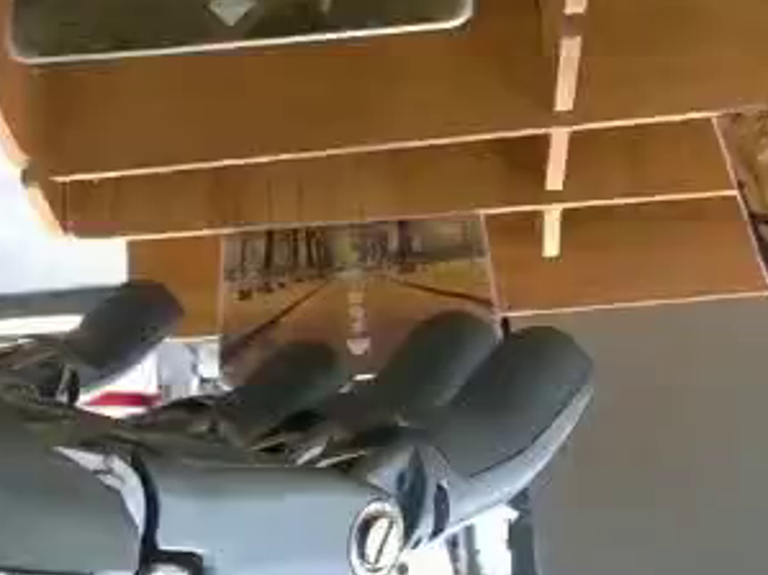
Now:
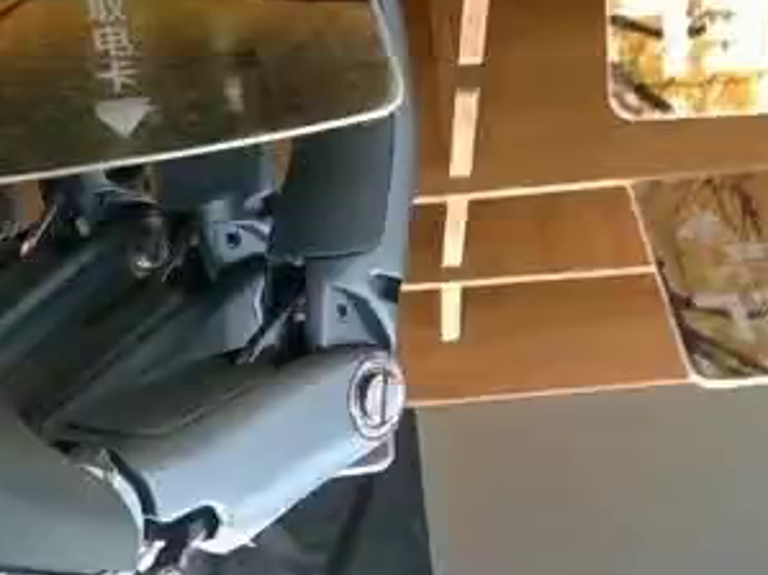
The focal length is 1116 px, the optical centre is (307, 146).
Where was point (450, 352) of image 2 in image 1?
[550, 267]
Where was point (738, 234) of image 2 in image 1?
out of view
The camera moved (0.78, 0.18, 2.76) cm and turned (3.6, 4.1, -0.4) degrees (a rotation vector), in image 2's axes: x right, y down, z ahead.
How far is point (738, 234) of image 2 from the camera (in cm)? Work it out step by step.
Same point in image 1: out of view, so can't triangulate
Depth by eye ≈ 17.4 cm
